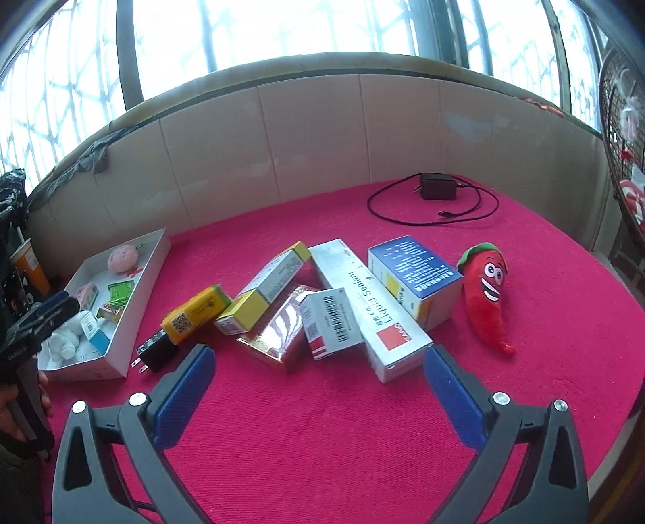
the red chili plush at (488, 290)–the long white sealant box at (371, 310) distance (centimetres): 11.2
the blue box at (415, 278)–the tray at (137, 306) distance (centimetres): 33.2
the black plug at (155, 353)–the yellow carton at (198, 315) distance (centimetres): 6.6
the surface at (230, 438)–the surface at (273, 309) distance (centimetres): 12.5
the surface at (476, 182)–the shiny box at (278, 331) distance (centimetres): 55.6
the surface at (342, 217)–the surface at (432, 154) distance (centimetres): 31.6
